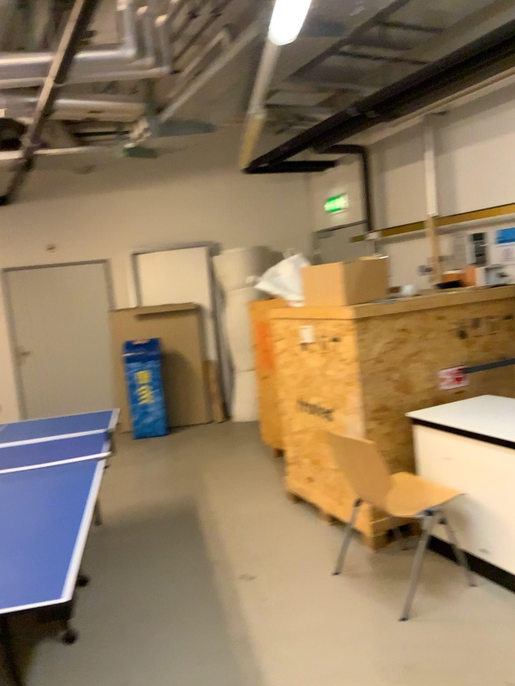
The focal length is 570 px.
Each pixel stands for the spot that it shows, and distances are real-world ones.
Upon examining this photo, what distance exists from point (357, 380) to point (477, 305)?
0.98 m

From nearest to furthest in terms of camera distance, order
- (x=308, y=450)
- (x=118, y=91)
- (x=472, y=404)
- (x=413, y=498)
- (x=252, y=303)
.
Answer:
(x=413, y=498), (x=472, y=404), (x=308, y=450), (x=252, y=303), (x=118, y=91)

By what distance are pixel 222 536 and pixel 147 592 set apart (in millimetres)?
702

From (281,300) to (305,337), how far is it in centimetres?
38

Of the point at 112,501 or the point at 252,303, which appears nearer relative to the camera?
the point at 252,303

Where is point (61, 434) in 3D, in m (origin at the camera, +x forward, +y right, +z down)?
(3.60, -1.22, 0.62)

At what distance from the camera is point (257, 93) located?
3477 millimetres

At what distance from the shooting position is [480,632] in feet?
7.96

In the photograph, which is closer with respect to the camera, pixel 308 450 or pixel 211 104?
pixel 308 450

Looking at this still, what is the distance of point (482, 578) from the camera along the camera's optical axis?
282cm

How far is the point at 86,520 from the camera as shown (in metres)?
2.18

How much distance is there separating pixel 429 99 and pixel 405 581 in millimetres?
3199

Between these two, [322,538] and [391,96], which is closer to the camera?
[322,538]

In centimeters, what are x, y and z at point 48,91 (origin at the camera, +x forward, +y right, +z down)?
(393, -142, -167)

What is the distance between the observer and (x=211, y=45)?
3.31m

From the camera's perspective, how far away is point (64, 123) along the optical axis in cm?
457

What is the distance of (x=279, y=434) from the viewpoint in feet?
13.3

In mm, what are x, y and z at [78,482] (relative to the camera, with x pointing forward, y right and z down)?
(2578, -801, 660)

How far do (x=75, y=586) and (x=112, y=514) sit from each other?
1.04m

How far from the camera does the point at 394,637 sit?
96.0 inches

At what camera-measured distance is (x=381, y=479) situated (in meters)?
2.63

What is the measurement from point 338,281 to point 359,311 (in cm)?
23

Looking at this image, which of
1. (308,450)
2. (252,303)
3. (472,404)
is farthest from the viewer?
(252,303)
